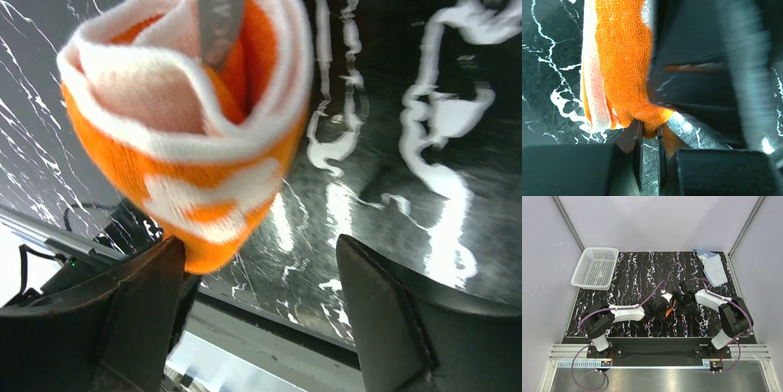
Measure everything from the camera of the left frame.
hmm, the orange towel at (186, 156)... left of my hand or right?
Left.

